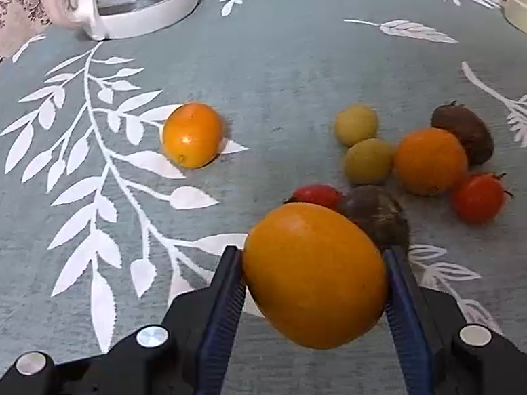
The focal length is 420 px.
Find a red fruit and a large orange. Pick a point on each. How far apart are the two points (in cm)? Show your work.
Red fruit: pixel (478, 200), depth: about 19.8 cm
Large orange: pixel (313, 271), depth: about 10.2 cm
Gap in the image plane: about 8.5 cm
Depth gap = 19.8 - 10.2 = 9.6 cm
Distance = sqrt(gap in the image plane^2 + depth gap^2) = sqrt(8.5^2 + 9.6^2) = 12.8 cm
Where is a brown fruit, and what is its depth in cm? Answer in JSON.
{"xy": [456, 118], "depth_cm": 22.8}
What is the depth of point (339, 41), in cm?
36.4
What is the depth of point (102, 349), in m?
0.15
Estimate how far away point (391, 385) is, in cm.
14.5
